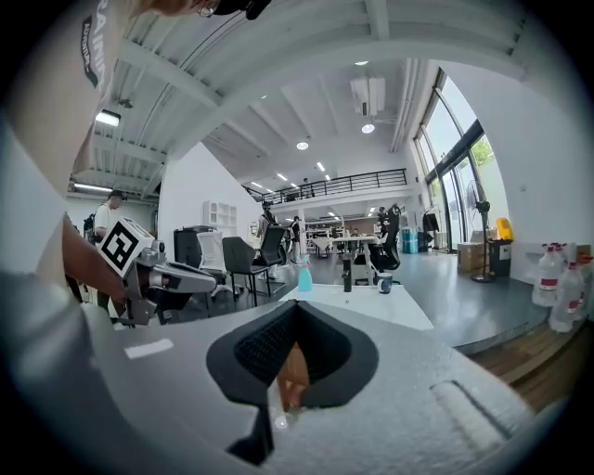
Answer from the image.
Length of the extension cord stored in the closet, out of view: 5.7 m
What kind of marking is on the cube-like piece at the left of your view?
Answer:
It has a black-and-white square marker pattern, like a fiducial tag.
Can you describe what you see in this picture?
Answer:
A wide fisheye view shows a gripper in the foreground and a person close by on the left, in a bright, high-ceilinged workspace with desks, chairs, a white table and tall windows.
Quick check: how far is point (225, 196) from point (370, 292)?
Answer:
4.48 m
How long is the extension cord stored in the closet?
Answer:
The extension cord in the closet is 5.7 m long.
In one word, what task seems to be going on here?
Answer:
Demonstration
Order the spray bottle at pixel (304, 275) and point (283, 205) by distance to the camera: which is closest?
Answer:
the spray bottle at pixel (304, 275)
